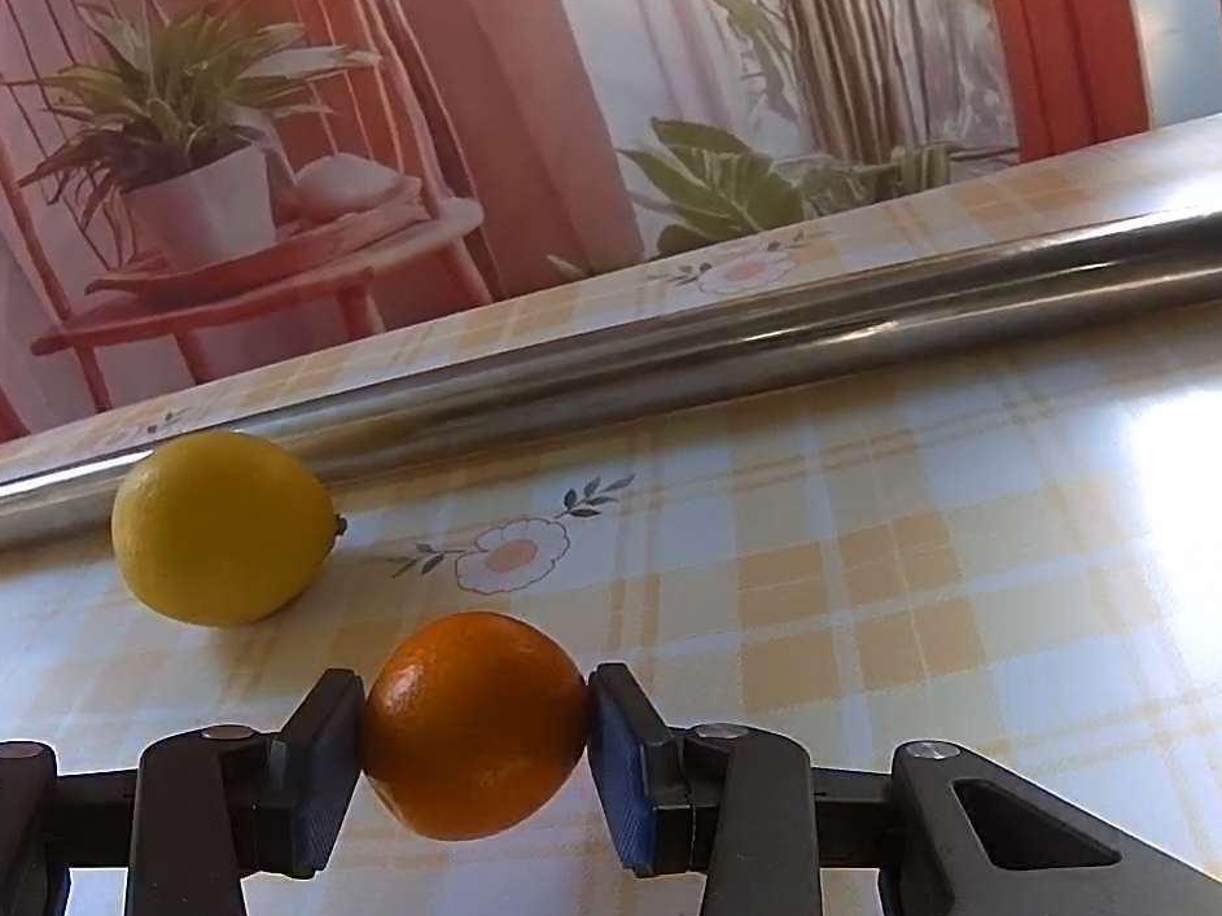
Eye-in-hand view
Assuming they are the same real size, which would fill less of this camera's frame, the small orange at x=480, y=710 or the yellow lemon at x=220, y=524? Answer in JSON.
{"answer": "the yellow lemon"}
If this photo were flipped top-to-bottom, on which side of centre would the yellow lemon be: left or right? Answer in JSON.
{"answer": "left"}
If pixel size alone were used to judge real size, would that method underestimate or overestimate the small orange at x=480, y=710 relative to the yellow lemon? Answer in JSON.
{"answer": "overestimate"}
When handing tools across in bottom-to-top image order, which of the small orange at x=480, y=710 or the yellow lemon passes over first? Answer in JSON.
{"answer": "the small orange"}
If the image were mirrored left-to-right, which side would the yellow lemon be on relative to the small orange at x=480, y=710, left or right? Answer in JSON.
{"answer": "right"}
